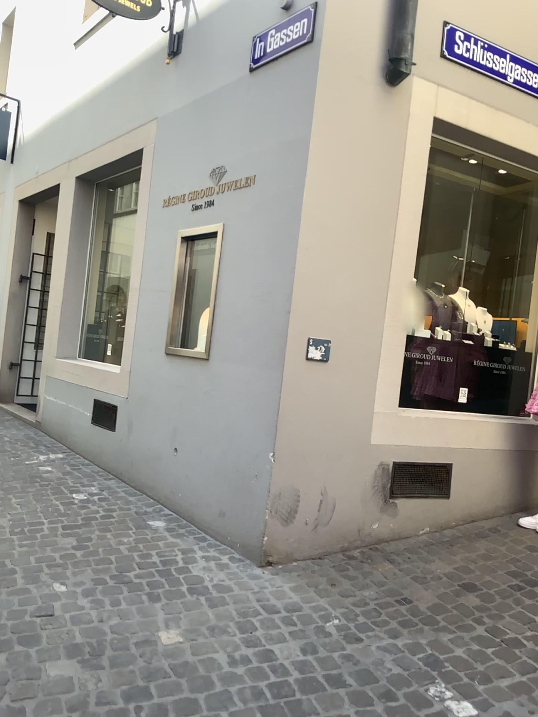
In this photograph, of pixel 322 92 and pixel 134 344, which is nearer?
pixel 322 92

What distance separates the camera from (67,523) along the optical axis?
3400mm

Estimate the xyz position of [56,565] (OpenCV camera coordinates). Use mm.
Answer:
(-1029, 1006, 2861)

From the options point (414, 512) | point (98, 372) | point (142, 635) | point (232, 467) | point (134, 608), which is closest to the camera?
point (142, 635)

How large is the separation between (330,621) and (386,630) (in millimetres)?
240

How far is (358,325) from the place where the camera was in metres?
3.29

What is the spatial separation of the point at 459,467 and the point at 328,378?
117 centimetres

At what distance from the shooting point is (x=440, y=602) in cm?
281

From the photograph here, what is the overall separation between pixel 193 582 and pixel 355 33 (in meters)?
2.95

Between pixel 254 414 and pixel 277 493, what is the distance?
0.43 meters

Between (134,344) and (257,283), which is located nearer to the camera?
(257,283)

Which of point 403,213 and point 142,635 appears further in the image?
point 403,213

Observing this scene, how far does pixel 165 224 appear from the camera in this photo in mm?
4242

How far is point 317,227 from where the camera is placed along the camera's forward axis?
10.3 feet

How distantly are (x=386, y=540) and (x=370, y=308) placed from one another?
1.35 metres

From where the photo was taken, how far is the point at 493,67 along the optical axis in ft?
11.9

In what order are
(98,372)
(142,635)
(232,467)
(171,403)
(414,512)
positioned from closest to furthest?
(142,635) < (232,467) < (414,512) < (171,403) < (98,372)

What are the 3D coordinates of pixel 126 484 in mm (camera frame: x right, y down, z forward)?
(-1035, 921, 4277)

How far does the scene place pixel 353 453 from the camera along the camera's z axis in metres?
3.32

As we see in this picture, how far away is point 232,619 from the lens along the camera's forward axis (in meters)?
2.54

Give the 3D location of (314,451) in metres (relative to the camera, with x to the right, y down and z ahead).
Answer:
(0.24, 0.51, 3.21)

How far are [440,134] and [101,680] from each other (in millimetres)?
3324

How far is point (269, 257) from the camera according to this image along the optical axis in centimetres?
325
